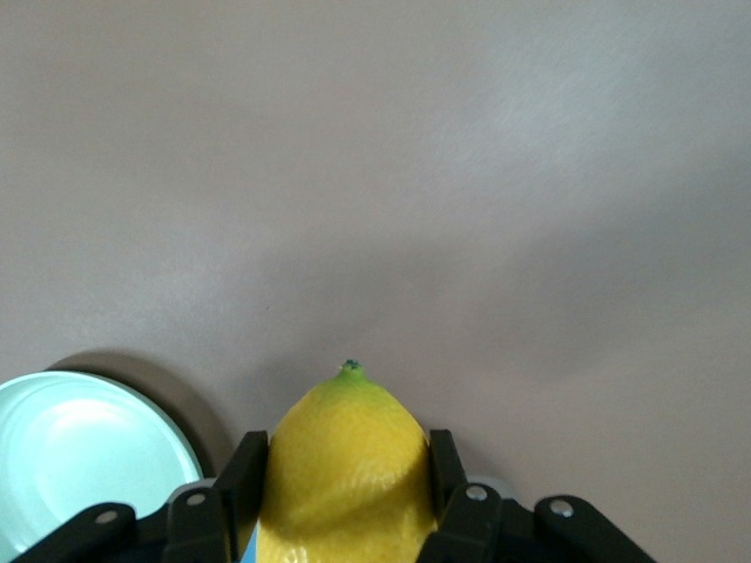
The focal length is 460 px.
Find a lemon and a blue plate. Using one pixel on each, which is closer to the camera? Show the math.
Lemon: pixel (347, 469), depth ≈ 13.0 cm
Blue plate: pixel (85, 442), depth ≈ 33.0 cm
Compare the depths: 13.0 < 33.0
Closer: lemon
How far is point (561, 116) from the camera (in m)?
0.264
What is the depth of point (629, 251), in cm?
27.2
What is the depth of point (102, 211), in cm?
30.6
